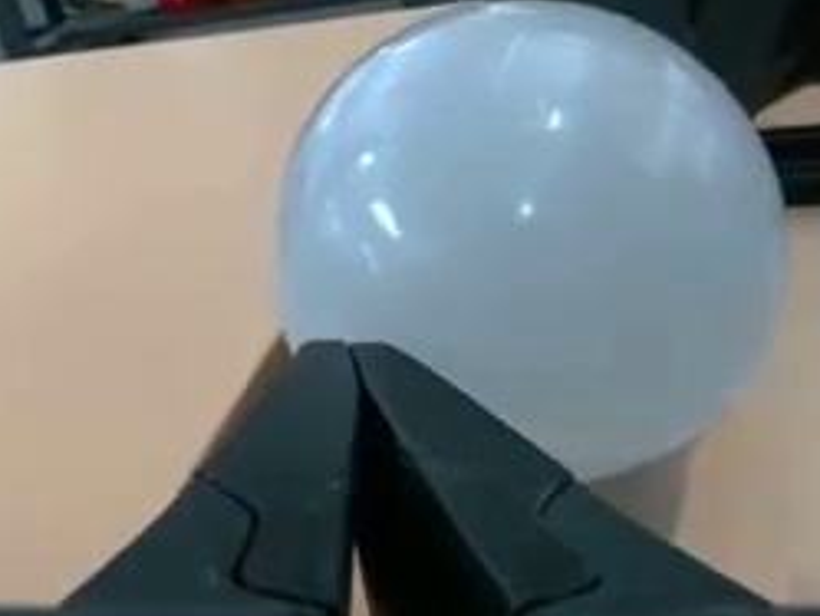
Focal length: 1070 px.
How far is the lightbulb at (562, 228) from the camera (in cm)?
12.3
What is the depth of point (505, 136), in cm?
11.7
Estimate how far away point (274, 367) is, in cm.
59.4
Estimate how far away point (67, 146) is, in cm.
101.7
